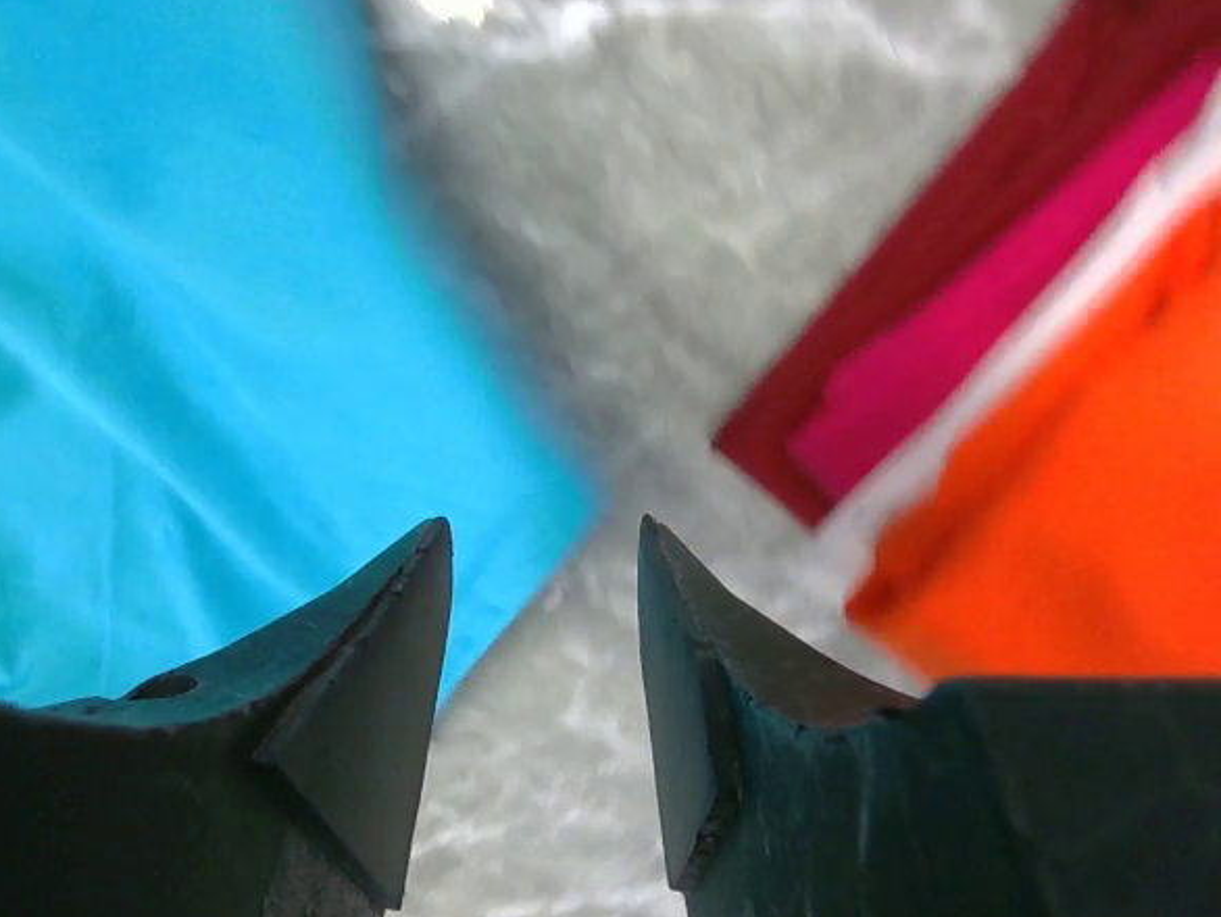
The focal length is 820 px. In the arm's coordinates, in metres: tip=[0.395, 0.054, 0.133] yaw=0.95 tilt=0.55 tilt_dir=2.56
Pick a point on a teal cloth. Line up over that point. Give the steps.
Teal cloth: pixel (190, 369)
Going straight down, the gripper lands at: (567, 372)
Error right in the image ≈ -0.123 m
Error up in the image ≈ 0.002 m
Image right, in the arm's axes = (cos(yaw), sin(yaw)) = (cos(0.95), sin(0.95)) = (0.582, 0.813)
Image up, in the arm's axes = (-sin(yaw), cos(yaw)) = (-0.813, 0.582)
Move = error right * image right + error up * image up = -0.123 * (0.582, 0.813) + 0.002 * (-0.813, 0.582) = (-0.073, -0.099) m
Target = tip + move = (0.395, 0.054) + (-0.073, -0.099) = (0.322, -0.045) m
Length of the move = sqrt((-0.073)^2 + (-0.099)^2) = 0.123 m
Lined up before the move (within 0.02 m)? 0.123 >= 0.02, so no
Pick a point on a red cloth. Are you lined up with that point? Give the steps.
Red cloth: pixel (1144, 15)
Going straight down, the gripper lands at: (567, 372)
Error right in the image ≈ 0.152 m
Error up in the image ≈ 0.102 m
Image right, in the arm's axes = (cos(yaw), sin(yaw)) = (cos(0.95), sin(0.95)) = (0.582, 0.813)
Image up, in the arm's axes = (-sin(yaw), cos(yaw)) = (-0.813, 0.582)
Move = error right * image right + error up * image up = 0.152 * (0.582, 0.813) + 0.102 * (-0.813, 0.582) = (0.006, 0.183) m
Target = tip + move = (0.395, 0.054) + (0.006, 0.183) = (0.401, 0.237) m
Length of the move = sqrt(0.006^2 + 0.183^2) = 0.183 m
Lined up (within 0.02 m)? 0.183 >= 0.02, so no
